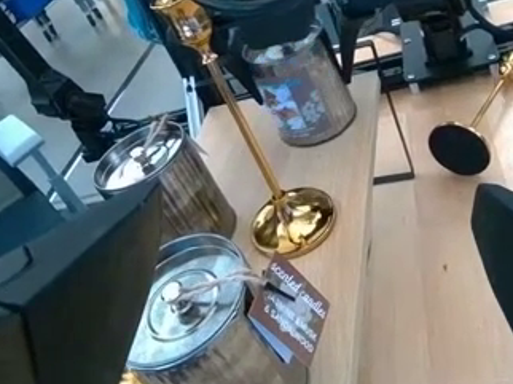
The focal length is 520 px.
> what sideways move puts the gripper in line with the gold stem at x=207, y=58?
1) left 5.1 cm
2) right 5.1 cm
1
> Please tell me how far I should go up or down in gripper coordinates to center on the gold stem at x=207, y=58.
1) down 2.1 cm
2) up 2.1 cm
1
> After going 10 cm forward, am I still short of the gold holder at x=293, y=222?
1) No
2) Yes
2
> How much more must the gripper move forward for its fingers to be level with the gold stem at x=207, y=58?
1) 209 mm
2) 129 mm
1
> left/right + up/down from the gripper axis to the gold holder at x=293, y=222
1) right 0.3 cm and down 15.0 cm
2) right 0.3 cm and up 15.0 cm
1
